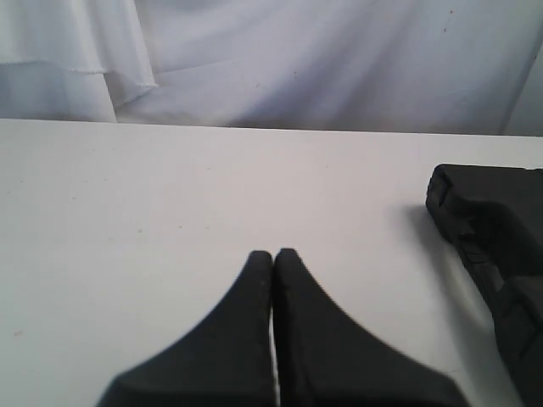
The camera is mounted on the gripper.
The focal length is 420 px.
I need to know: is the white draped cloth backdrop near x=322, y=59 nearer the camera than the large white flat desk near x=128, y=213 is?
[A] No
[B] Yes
A
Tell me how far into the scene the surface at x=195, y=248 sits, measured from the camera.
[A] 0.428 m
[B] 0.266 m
A
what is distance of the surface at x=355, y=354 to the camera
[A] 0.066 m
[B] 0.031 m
A
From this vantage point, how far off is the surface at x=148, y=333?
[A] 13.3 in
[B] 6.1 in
A
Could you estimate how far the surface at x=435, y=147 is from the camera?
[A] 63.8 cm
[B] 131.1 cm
A
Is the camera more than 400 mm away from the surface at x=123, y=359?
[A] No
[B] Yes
A
